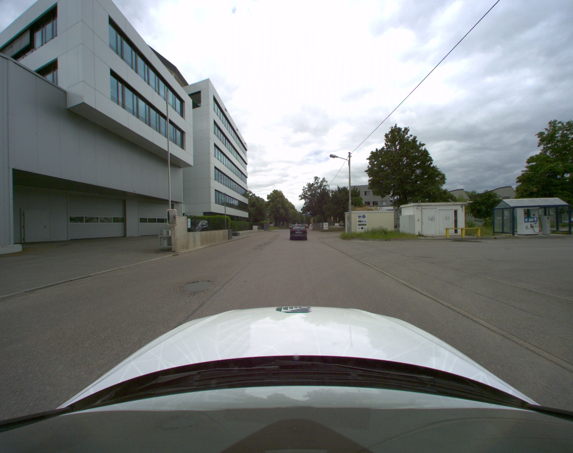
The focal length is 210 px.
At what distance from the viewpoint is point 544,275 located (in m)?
5.69

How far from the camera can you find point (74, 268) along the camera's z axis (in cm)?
738

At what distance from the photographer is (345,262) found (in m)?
8.92

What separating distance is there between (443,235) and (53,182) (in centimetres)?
3233

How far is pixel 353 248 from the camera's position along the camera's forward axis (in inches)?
525

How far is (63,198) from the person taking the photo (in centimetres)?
1627

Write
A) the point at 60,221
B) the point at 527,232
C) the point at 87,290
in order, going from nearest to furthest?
the point at 87,290 < the point at 60,221 < the point at 527,232

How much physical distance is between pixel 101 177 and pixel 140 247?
698cm

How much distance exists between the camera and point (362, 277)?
6.32m

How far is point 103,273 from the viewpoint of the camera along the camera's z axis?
690 cm

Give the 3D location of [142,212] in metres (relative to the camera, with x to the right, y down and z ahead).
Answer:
(-15.19, -1.29, 22.04)

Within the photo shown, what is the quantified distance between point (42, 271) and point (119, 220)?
17.2 m

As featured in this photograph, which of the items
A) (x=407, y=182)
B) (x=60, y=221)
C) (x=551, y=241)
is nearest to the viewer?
(x=551, y=241)

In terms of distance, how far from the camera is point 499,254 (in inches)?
368

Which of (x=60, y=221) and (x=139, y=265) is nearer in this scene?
(x=139, y=265)

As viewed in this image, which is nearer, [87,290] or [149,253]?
[87,290]

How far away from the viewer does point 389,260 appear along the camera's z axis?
876cm

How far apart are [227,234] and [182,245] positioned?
9.03 metres

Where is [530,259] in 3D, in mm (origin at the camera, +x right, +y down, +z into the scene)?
(8741, 1244, 7826)

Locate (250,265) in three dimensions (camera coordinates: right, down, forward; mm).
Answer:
(-1565, 1534, 8361)

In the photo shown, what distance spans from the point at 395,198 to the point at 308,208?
34.7m

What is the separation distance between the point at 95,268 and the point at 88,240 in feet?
39.8

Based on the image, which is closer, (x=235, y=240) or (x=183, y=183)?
(x=235, y=240)
